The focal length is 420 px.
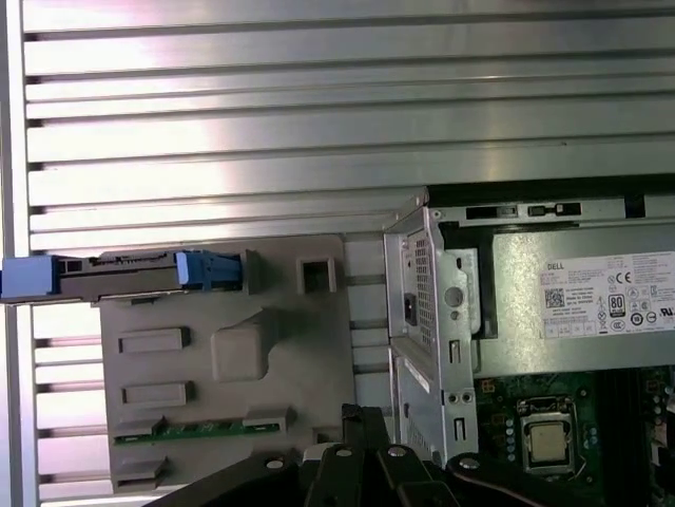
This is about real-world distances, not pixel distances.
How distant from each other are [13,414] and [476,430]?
1.292 ft

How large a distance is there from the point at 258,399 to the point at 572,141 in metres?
0.373

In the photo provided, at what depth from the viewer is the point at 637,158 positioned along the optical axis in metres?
0.389

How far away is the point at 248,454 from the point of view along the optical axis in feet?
1.189

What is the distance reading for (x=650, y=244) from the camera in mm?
223

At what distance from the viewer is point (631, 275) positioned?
0.222m

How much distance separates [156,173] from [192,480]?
0.273 meters

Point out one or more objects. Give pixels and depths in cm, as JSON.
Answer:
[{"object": "white sticker", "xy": [606, 297], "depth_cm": 22.2}, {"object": "disk", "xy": [116, 277], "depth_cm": 22.0}]

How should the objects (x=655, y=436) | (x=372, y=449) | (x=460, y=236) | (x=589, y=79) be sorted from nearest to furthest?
(x=372, y=449), (x=460, y=236), (x=655, y=436), (x=589, y=79)

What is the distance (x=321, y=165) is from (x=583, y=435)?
13.02 inches

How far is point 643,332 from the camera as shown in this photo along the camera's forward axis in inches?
8.73

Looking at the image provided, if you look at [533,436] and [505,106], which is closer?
[533,436]

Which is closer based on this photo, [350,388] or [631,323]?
[631,323]

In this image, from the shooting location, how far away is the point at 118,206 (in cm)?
37.6

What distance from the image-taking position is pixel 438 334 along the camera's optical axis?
20.5 cm

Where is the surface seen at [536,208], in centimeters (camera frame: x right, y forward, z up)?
(10.1, 21.2, 2.6)

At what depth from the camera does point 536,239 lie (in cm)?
22.1

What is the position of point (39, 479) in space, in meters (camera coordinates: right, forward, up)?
(-0.263, 0.364, -0.194)
